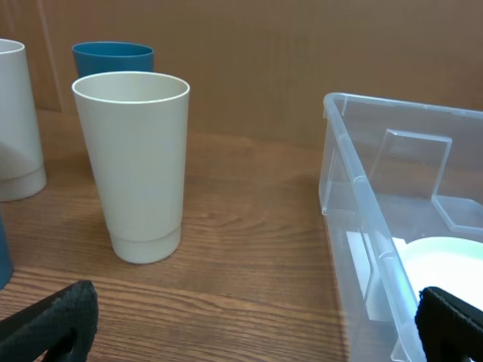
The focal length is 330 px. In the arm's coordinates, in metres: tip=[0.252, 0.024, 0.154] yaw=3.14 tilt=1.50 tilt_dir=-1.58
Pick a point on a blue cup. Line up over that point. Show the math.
Blue cup: at (125, 58)
Where the gripper would land: below the image
Error right in the image: about -0.146 m
Error up in the image: about 0.302 m
Image right, in the arm's axes = (cos(yaw), sin(yaw)) = (cos(3.14), sin(3.14)) = (-1.000, 0.002)
Image up, in the arm's axes = (-sin(yaw), cos(yaw)) = (-0.002, -1.000)
Move = error right * image right + error up * image up = -0.146 * (-1.000, 0.002) + 0.302 * (-0.002, -1.000) = (0.145, -0.302) m
Target = tip + move = (0.252, 0.024) + (0.145, -0.302) = (0.397, -0.278) m
Length of the move = sqrt(0.145^2 + (-0.302)^2) = 0.335 m
Lined up before the move (within 0.02 m)? 0.335 >= 0.02, so no
